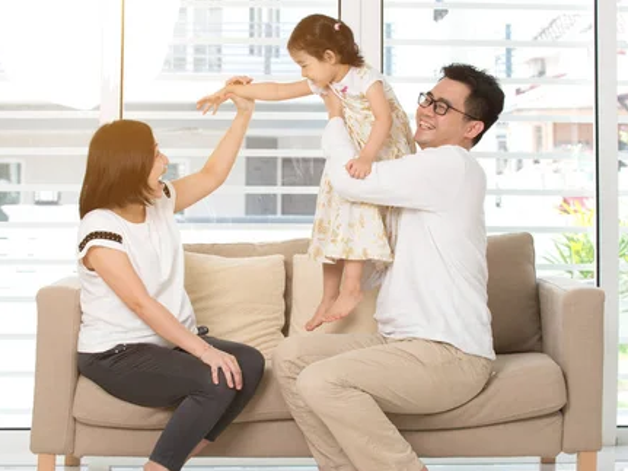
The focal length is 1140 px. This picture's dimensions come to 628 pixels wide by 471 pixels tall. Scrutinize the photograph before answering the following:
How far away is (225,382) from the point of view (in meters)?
3.13

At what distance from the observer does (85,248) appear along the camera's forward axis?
3.22 m

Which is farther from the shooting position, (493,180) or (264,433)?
(493,180)

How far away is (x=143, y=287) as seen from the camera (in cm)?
319

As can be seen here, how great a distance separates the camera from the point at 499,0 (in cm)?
443

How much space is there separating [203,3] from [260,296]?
127cm

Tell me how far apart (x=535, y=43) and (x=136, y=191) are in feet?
6.22

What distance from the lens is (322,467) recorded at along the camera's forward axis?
3.23 m

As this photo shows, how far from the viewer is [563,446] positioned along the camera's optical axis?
10.9 ft

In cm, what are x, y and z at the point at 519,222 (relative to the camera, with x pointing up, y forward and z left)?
(5, 447, -80)

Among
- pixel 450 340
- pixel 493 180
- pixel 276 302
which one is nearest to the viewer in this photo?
pixel 450 340

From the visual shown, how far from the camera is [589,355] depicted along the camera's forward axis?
3.37m

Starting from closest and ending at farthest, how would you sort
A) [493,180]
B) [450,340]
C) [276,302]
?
[450,340]
[276,302]
[493,180]

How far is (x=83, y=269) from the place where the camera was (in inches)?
129

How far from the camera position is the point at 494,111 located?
3351mm

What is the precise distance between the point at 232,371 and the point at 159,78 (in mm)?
1632

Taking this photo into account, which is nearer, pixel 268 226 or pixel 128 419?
pixel 128 419

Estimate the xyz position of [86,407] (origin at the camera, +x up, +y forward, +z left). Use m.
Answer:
(-0.49, 3.29, 0.65)

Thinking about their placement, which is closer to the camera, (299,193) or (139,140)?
(139,140)

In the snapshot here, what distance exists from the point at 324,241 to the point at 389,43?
128cm

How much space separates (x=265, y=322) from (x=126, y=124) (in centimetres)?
85

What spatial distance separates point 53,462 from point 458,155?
1.48 metres

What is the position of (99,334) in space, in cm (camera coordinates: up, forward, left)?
(-28, 325, 61)
